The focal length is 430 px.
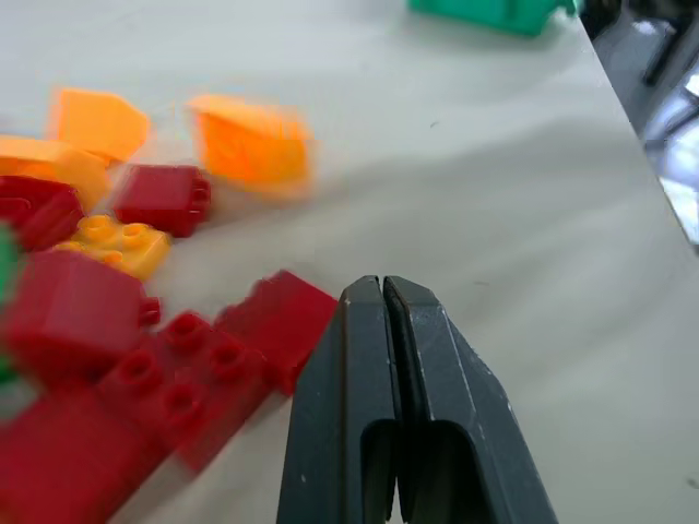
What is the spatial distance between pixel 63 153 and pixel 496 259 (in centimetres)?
18.0

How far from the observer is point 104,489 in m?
0.10

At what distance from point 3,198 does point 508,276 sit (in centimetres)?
19.8

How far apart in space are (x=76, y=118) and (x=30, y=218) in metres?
0.08

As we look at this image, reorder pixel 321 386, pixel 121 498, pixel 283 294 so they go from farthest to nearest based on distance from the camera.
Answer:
1. pixel 283 294
2. pixel 121 498
3. pixel 321 386

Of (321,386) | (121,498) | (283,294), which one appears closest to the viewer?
(321,386)

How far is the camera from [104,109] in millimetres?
214

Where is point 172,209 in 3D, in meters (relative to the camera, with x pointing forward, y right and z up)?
(0.176, -0.072, 0.022)

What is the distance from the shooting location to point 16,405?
0.419ft

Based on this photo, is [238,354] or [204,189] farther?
[204,189]

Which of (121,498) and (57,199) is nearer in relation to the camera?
(121,498)

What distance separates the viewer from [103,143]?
207 millimetres

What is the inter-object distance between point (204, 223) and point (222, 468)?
0.11 metres

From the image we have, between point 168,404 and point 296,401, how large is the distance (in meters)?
0.07

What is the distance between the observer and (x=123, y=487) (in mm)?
108

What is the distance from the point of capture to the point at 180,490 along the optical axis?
115mm

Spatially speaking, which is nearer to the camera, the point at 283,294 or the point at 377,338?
the point at 377,338

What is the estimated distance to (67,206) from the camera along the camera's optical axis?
0.537 feet

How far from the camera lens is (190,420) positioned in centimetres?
11.1

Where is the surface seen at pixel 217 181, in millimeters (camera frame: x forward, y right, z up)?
(213, -65, 41)

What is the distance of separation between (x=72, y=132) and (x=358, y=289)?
0.640 ft

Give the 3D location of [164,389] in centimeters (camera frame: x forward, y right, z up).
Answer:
(11.6, -5.0, -3.4)

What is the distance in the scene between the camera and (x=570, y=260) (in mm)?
184
